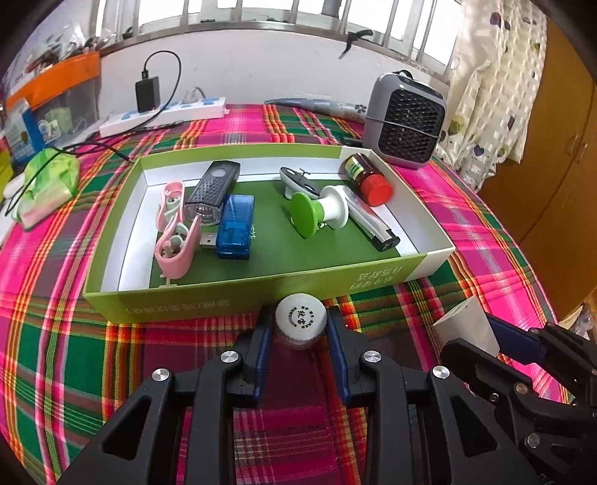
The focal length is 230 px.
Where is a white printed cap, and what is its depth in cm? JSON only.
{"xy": [301, 317], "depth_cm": 11.1}
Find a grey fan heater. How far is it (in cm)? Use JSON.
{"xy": [407, 119], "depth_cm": 23.8}
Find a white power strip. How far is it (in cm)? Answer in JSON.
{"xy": [167, 114], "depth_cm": 29.5}
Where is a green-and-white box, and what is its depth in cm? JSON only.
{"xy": [261, 287], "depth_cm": 10.8}
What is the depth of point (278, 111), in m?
0.392
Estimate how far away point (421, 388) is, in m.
0.062
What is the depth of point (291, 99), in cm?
41.2
